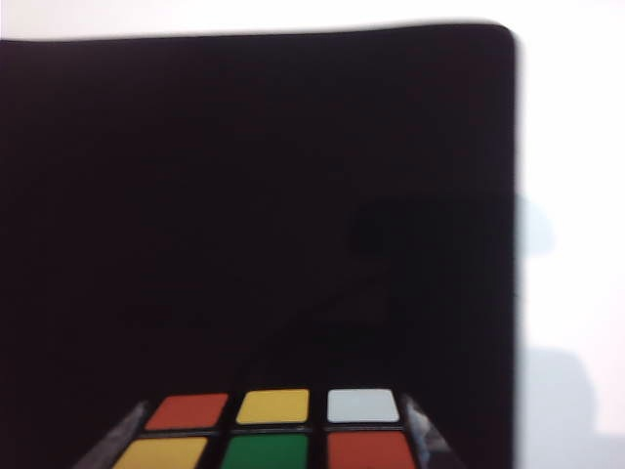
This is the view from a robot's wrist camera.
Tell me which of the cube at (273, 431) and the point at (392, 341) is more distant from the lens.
point at (392, 341)
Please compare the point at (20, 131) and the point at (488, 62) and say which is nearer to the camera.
point at (488, 62)
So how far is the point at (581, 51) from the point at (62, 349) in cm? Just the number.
28.9
